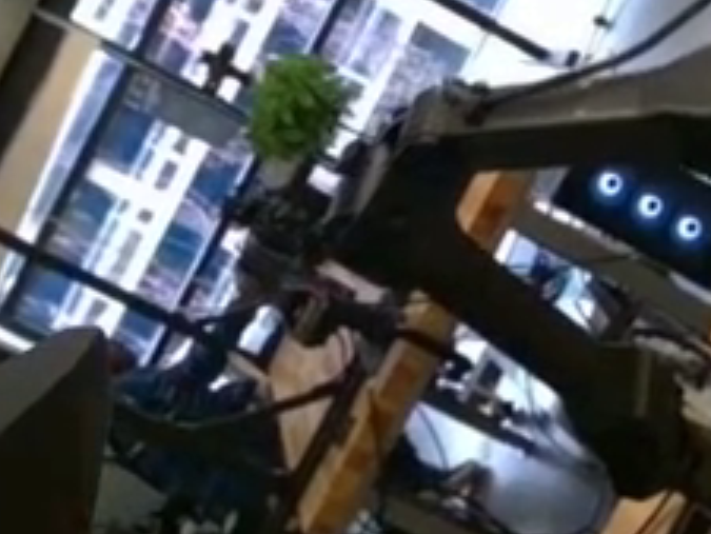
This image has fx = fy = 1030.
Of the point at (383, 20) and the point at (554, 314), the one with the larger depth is the point at (383, 20).
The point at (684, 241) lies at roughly 250 cm from the camera.
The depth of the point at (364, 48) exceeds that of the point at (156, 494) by 205 cm.
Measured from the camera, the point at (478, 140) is 57 cm away.
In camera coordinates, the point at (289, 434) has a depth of 213 cm.
